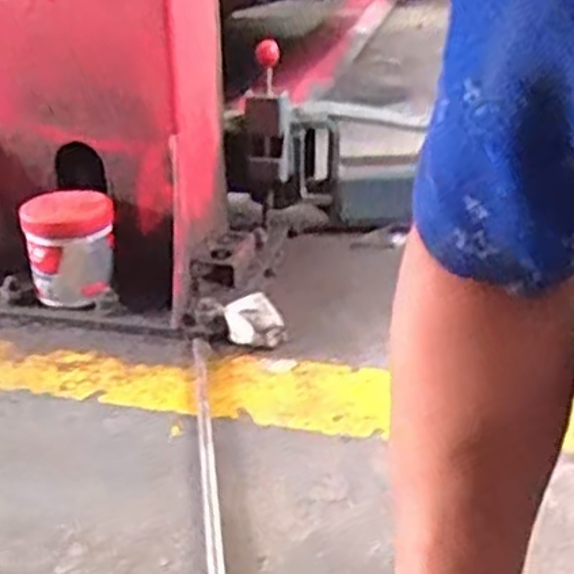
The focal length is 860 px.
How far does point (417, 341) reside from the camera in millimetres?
408

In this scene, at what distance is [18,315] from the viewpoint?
1.035m

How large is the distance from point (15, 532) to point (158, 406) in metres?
0.222

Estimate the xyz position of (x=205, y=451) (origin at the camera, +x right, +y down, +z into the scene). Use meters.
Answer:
(-0.078, 0.158, 0.810)

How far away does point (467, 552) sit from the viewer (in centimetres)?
39.8

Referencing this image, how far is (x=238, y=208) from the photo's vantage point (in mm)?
1338

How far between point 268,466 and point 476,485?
40.5 centimetres

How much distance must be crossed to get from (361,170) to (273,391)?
0.484m

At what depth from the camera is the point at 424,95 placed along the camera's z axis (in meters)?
2.034

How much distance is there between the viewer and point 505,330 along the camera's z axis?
413 mm

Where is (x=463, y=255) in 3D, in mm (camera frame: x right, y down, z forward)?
(68, -11, 342)

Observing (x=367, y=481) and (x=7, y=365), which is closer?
(x=367, y=481)

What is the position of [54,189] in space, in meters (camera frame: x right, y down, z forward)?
(-0.301, -0.126, 1.101)

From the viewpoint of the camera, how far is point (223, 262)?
3.653 ft

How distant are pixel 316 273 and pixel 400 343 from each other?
0.753 m

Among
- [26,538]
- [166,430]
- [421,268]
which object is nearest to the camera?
[421,268]

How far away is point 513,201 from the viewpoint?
0.291 m

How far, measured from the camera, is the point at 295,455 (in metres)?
0.809

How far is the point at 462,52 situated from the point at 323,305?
0.823m

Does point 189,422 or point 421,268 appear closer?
point 421,268

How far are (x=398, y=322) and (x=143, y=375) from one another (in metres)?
0.569

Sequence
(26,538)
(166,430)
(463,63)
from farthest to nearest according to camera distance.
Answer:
(166,430) > (26,538) > (463,63)

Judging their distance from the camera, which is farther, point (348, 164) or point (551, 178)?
point (348, 164)
